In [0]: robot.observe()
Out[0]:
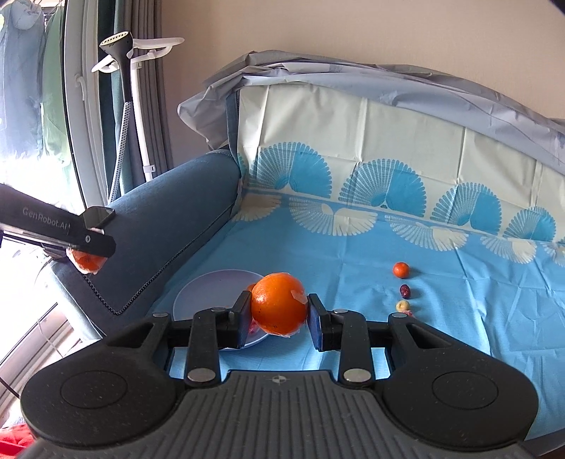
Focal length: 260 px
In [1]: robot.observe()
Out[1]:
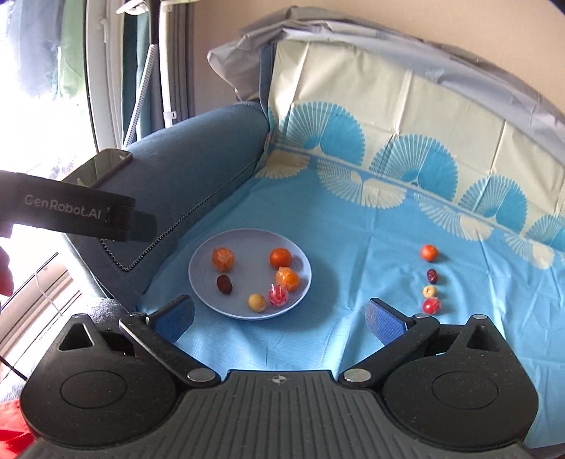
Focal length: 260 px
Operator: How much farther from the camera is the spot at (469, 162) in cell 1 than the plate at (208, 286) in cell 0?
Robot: 10 cm.
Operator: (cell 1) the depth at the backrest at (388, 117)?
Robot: 63 cm.
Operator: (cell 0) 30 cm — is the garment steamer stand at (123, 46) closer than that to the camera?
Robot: No.
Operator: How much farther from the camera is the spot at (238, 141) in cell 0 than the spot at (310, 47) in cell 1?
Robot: 19 cm.
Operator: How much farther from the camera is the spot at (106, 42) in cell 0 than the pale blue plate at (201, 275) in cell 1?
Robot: 12 cm.
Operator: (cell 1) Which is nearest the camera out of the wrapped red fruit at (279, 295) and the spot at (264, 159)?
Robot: The wrapped red fruit at (279, 295).
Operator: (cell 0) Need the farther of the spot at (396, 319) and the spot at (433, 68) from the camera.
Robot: The spot at (433, 68).
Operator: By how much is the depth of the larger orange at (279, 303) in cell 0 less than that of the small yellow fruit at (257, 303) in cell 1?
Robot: 24 cm.
